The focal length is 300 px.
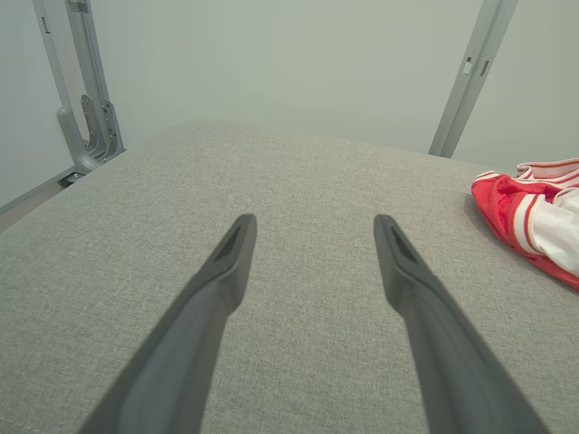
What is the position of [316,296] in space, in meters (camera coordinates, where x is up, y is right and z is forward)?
(-0.061, 0.021, 0.225)

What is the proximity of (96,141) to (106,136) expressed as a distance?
0.096ft

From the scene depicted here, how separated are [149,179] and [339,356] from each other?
0.261 metres

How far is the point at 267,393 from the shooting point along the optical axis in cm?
17.9

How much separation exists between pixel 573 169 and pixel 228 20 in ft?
2.240

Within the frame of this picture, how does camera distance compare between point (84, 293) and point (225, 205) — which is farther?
point (225, 205)

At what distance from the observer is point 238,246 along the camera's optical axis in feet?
0.304

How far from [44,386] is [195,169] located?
0.758 ft

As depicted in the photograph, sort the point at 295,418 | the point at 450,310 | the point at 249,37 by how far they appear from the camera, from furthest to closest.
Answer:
the point at 249,37
the point at 295,418
the point at 450,310

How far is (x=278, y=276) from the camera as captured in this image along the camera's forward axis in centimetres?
23.7

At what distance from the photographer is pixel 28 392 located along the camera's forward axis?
171 mm

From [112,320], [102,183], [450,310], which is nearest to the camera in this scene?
[450,310]

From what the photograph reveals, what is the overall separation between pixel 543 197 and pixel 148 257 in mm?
364

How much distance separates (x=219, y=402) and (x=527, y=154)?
0.802m

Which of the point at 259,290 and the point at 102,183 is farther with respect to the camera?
the point at 102,183

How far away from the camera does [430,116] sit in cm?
65.9

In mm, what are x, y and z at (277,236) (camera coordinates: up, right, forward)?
(-18, -10, 268)

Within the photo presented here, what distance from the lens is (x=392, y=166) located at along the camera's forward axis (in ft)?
1.289

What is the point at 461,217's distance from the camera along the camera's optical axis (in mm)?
308

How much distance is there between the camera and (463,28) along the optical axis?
553 mm

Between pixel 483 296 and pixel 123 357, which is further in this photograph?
pixel 483 296

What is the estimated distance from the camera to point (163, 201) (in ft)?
0.969

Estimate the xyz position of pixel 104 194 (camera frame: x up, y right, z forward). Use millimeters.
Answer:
(23, -185, 299)
